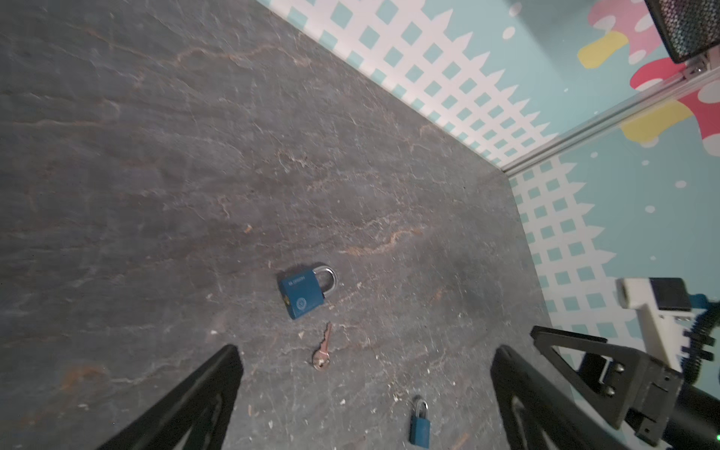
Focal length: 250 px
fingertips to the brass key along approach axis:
4 inches.
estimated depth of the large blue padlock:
10 inches.
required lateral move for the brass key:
Left.
